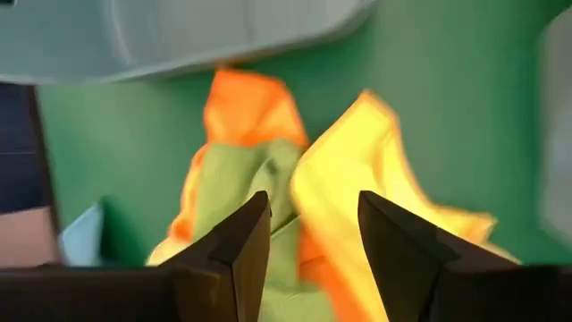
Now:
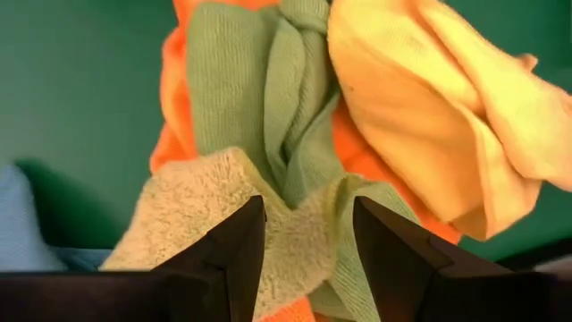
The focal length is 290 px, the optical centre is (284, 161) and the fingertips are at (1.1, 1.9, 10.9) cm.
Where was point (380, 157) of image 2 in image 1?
[331, 268]
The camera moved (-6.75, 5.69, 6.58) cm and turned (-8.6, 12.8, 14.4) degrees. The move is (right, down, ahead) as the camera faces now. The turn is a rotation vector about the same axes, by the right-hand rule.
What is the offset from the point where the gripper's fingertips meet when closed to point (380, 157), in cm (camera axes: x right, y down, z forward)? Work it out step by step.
In image 1: (331, 268)
Lens distortion: small
With the camera's turn undone = (331, 268) rotated by (8.6, -12.8, -14.4) degrees = (284, 213)
Disparity in x = 284 − 380 = -96 px
Pixels from centre = 284 − 284 = 0 px
Depth = (focal length × move right − pixels from centre × move ahead) ÷ disparity = (290 × (-6.75) − 0 × 6.58) ÷ (-96) = (-1957.5 − 0) ÷ (-96) = -1957.5 ÷ (-96) = 20.4 cm
Right of the camera = (x − centre x) × depth ÷ focal length = (380 − 284) × 20.4 ÷ 290 = 6.8 cm
Down from the camera = (y − centre y) × depth ÷ focal length = (157 − 161) × 20.4 ÷ 290 = -0.3 cm
From the fingertips = (right, down, depth) − fingertips = (6.8, -0.3, 20.4) − (1.1, 1.9, 10.9) = (5.7, -2.2, 9.5) cm
Between the fingers? no
